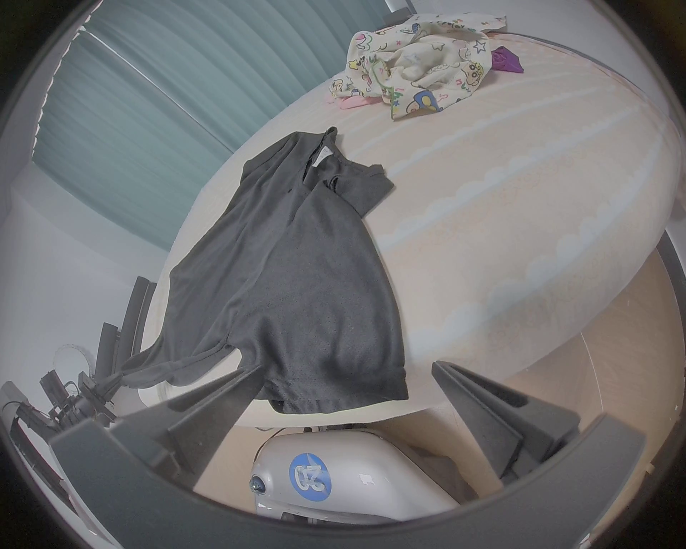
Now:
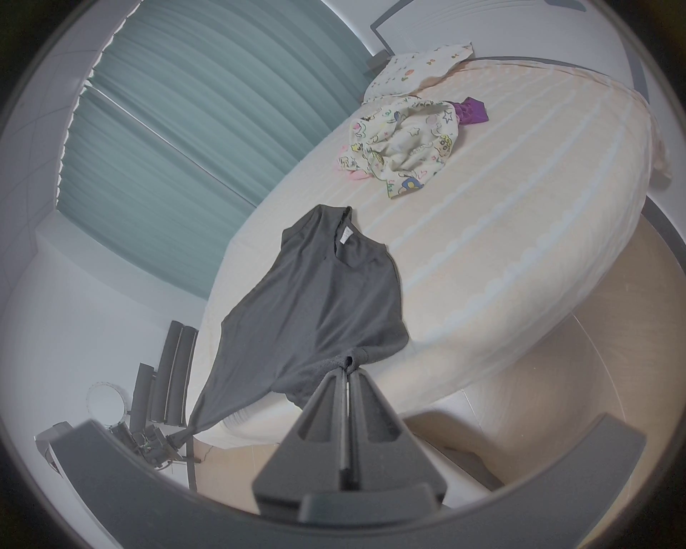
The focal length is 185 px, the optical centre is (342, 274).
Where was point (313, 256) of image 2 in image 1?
[274, 188]
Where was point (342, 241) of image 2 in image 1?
[315, 165]
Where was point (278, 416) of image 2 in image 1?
hidden
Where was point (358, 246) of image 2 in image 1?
[338, 172]
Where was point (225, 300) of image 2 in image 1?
[180, 252]
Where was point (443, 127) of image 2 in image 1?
[472, 56]
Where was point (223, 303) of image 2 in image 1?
[178, 256]
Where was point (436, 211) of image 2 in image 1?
[463, 133]
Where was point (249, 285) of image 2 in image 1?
[203, 233]
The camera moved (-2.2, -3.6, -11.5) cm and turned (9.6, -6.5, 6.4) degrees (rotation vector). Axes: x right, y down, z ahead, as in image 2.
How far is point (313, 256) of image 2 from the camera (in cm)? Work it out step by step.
Match in image 1: (274, 188)
Lens distortion: too large to triangulate
Depth by eye ≈ 40.7 cm
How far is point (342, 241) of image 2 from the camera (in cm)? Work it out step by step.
Match in image 1: (315, 165)
Lens distortion: too large to triangulate
Depth by eye ≈ 35.5 cm
